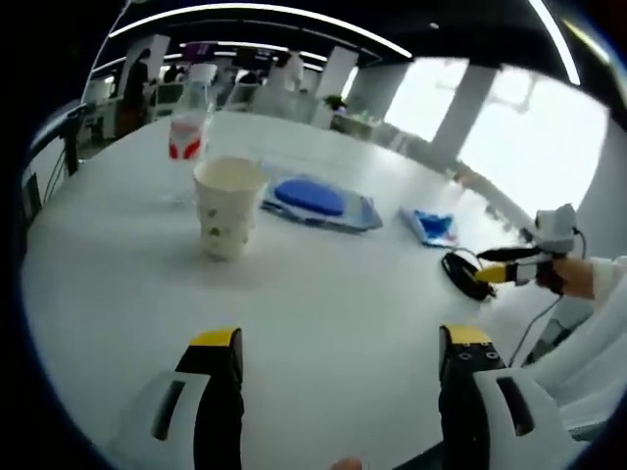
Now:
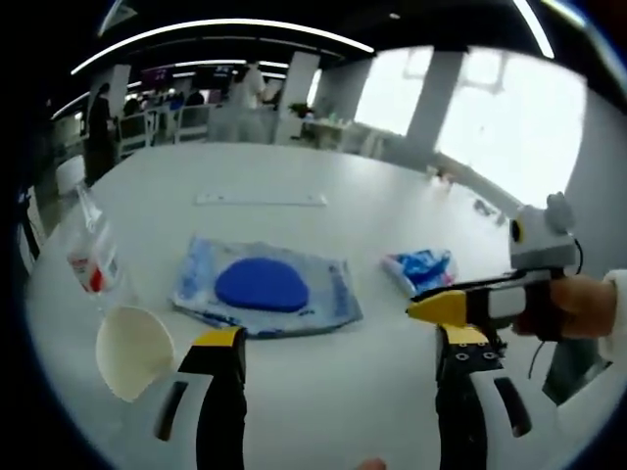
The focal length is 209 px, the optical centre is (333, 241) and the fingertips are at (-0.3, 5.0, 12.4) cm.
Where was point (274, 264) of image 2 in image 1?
[319, 186]
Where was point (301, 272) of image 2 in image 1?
[339, 194]
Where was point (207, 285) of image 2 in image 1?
[268, 188]
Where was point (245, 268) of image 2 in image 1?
[297, 184]
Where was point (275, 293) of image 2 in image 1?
[319, 200]
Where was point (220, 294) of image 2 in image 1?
[279, 194]
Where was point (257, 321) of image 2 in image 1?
[304, 213]
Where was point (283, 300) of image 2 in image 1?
[325, 205]
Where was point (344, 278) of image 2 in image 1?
[370, 205]
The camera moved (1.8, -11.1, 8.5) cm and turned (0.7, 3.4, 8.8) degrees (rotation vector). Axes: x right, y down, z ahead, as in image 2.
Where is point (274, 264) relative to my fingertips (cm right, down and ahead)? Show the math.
Match in image 1: (319, 186)
Lens distortion: small
Corrected for the turn = (319, 186) rotated by (-0.7, -3.4, -8.8) degrees = (298, 192)
Shift in y = 192 - 264 = -72 px
Pixels from centre = 192 - 241 = -49 px
Depth = (focal length * move down - pixels from centre * move ahead) / shift = (209 * (-11.1) - (-49) * 8.5) / (-72) = (-2319.9 - (-416.5)) / (-72) = -1903.4 / (-72) = 26.4 cm
Right of the camera ~ -7.7 cm
Down from the camera ~ 3.1 cm
Offset = (right, down, depth) - fingertips = (-7.7, 3.1, 26.4) - (-0.3, 5.0, 12.4) = (-7.4, -1.9, 14.0) cm
Between the fingers? no
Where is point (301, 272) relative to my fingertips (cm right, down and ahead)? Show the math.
Match in image 1: (339, 194)
Lens distortion: small
Corrected for the turn = (339, 194) rotated by (-0.7, -3.4, -8.8) degrees = (320, 197)
Shift in y = 197 - 272 = -75 px
Pixels from centre = 197 - 241 = -44 px
Depth = (focal length * move down - pixels from centre * move ahead) / shift = (209 * (-11.1) - (-44) * 8.5) / (-75) = (-2319.9 - (-374)) / (-75) = -1945.9 / (-75) = 25.9 cm
Right of the camera ~ -4.1 cm
Down from the camera ~ 4.0 cm
Offset = (right, down, depth) - fingertips = (-4.1, 4.0, 25.9) - (-0.3, 5.0, 12.4) = (-3.8, -1.0, 13.5) cm
Between the fingers? no
